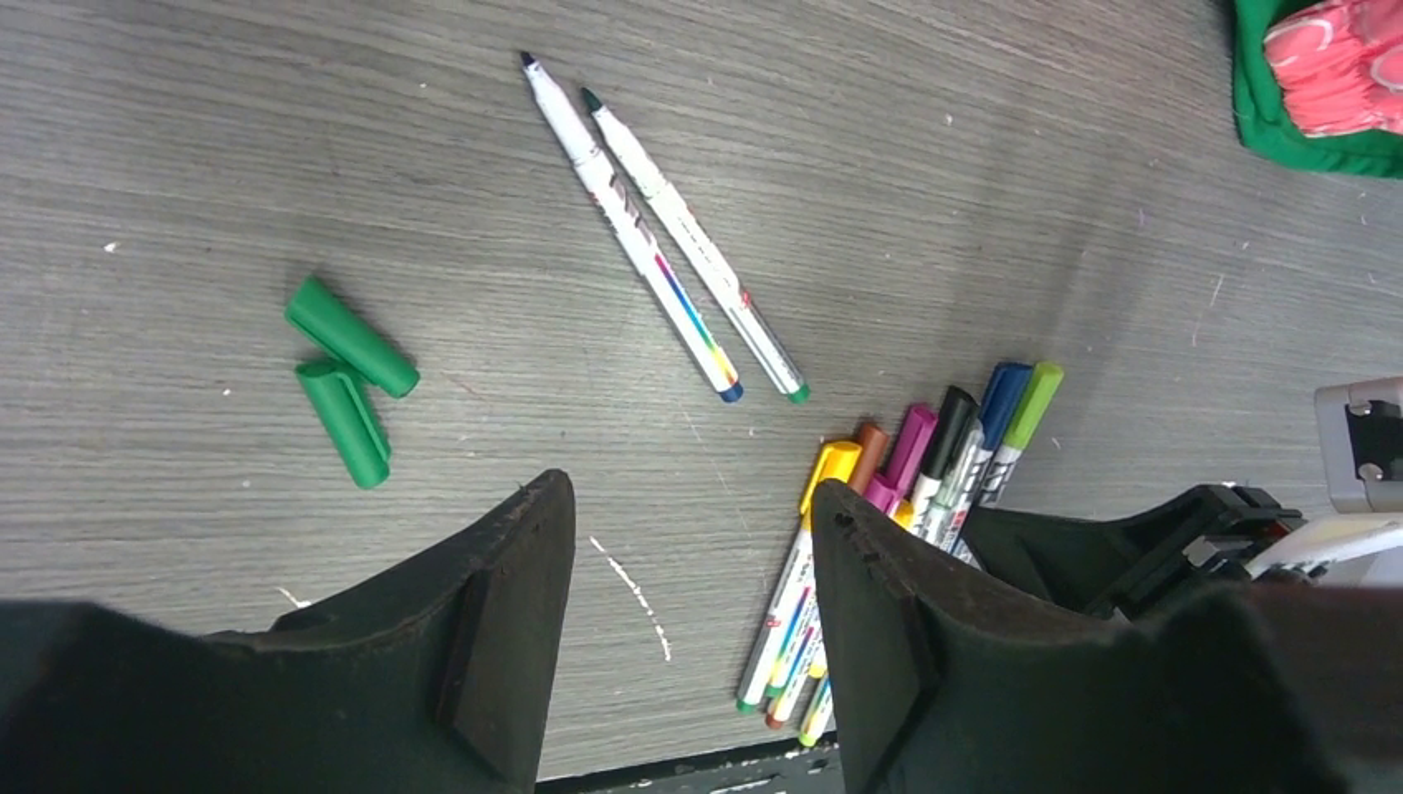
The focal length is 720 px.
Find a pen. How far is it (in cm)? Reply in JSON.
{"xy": [591, 166], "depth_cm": 21.0}
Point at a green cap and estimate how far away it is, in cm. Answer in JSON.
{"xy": [318, 315], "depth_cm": 19.4}
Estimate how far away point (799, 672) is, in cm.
34.0
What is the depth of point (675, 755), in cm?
34.2
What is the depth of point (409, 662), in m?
0.065
